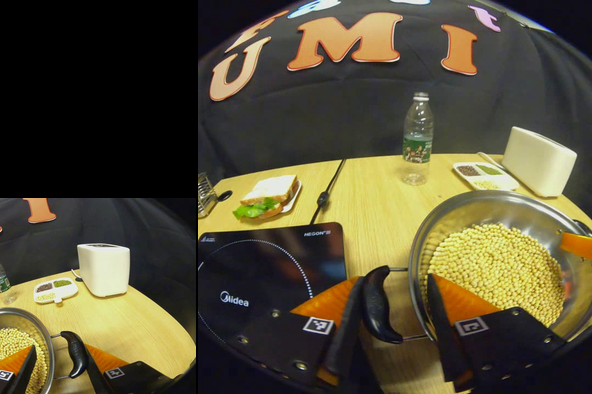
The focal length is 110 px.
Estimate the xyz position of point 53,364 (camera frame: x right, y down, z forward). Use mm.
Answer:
(-41, 87, 89)

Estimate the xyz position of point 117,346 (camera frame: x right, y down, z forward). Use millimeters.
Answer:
(48, 109, 191)

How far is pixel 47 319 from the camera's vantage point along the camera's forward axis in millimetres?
254

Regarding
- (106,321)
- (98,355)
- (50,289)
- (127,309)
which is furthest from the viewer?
(50,289)

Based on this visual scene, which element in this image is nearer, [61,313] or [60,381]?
[60,381]

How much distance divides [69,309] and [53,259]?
1.512 ft

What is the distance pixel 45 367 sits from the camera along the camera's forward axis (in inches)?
4.69

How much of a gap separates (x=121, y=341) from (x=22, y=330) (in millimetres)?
216

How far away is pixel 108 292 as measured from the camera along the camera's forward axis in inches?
12.82

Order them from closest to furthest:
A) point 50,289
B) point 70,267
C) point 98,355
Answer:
point 98,355 < point 50,289 < point 70,267

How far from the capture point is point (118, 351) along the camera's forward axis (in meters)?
0.180

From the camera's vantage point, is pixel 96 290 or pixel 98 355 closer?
pixel 98 355

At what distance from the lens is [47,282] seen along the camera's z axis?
42.8 cm

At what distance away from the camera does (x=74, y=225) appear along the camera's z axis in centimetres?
54.2

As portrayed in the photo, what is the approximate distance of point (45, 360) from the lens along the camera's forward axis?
0.131 metres

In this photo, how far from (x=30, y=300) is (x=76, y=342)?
30.4 cm

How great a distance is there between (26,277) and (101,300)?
1.705ft

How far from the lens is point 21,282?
543 millimetres

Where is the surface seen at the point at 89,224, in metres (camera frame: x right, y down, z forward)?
(0.001, -0.543, 0.582)

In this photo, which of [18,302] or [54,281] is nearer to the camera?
[18,302]

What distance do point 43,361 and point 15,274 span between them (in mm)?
621

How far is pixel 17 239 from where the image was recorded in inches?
16.00

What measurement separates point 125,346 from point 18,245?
2.341ft
